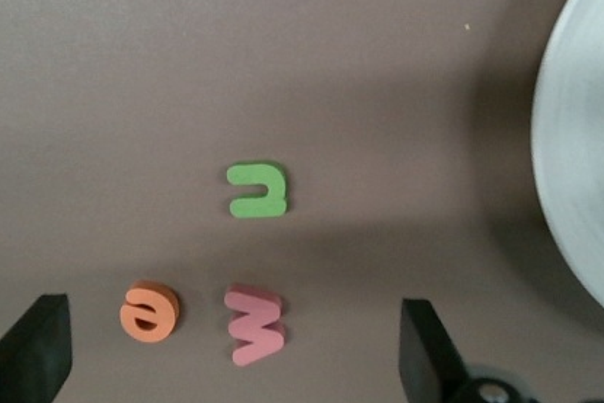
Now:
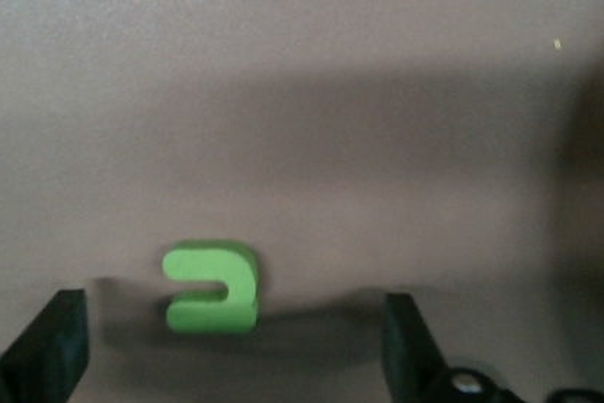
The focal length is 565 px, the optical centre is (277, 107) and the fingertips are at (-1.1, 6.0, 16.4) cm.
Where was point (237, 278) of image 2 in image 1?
[273, 182]
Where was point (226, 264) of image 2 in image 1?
[266, 173]
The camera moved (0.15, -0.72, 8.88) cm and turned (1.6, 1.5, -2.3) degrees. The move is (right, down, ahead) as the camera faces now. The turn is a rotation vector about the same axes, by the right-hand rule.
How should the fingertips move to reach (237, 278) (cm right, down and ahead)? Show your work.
Match in image 1: (273, 182)
Lens distortion: small
Corrected for the turn = (273, 182) rotated by (-1.6, -1.5, 2.3) degrees = (255, 198)
Parallax in y = 198 - 278 = -80 px
Pixels from centre = 198 - 107 = 91 px
Depth = (focal length · move down - pixels from centre · move ahead) / parallax = (565 · (-0.72) - 91 · 8.88) / (-80) = (-406.8 - 808.08) / (-80) = -1214.88 / (-80) = 15.2 cm
Right of the camera = (x - centre x) · depth / focal length = (237 - 277) · 15.2 / 565 = -1.1 cm
Down from the camera = (y - centre y) · depth / focal length = (278 - 107) · 15.2 / 565 = 4.6 cm
Offset = (right, down, depth) - fingertips = (-1.1, 4.6, 15.2) - (-1.1, 6.0, 16.4) = (0.0, -1.4, -1.2) cm
Between the fingers? maybe
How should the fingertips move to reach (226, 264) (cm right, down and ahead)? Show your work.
Match in image 1: (266, 173)
Lens distortion: small
Corrected for the turn = (266, 173) rotated by (-1.6, -1.5, 2.3) degrees = (248, 188)
Parallax in y = 188 - 264 = -76 px
Pixels from centre = 188 - 107 = 81 px
Depth = (focal length · move down - pixels from centre · move ahead) / parallax = (565 · (-0.72) - 81 · 8.88) / (-76) = (-406.8 - 719.28) / (-76) = -1126.08 / (-76) = 14.8 cm
Right of the camera = (x - centre x) · depth / focal length = (226 - 277) · 14.8 / 565 = -1.3 cm
Down from the camera = (y - centre y) · depth / focal length = (264 - 107) · 14.8 / 565 = 4.1 cm
Offset = (right, down, depth) - fingertips = (-1.3, 4.1, 14.8) - (-1.1, 6.0, 16.4) = (-0.2, -1.9, -1.6) cm
Between the fingers? no
